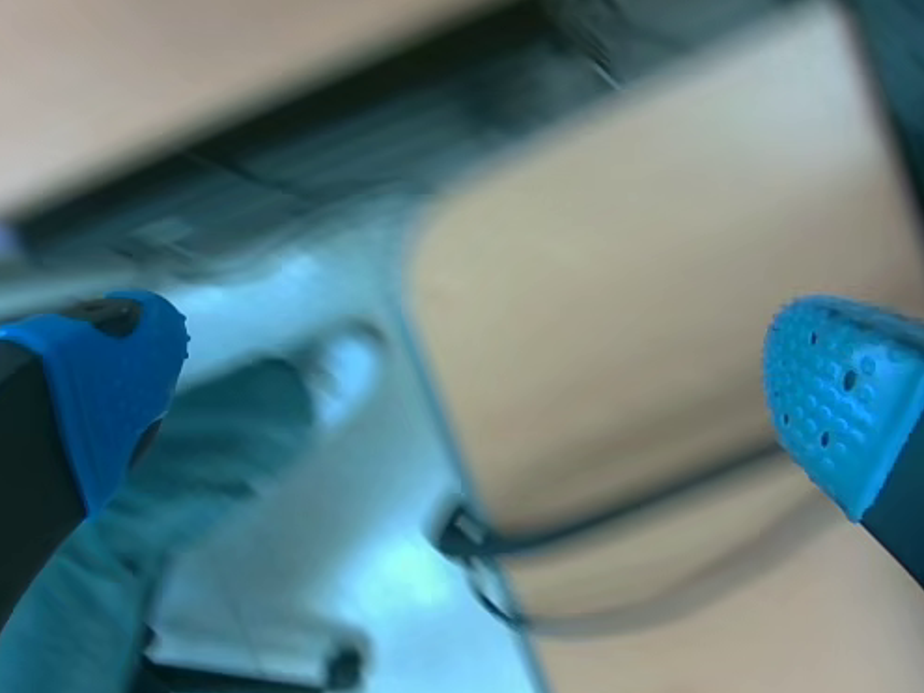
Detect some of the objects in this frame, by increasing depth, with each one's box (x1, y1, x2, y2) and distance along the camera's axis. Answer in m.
black cable: [435, 443, 784, 560], 0.394 m
white shoe: [293, 321, 385, 439], 1.104 m

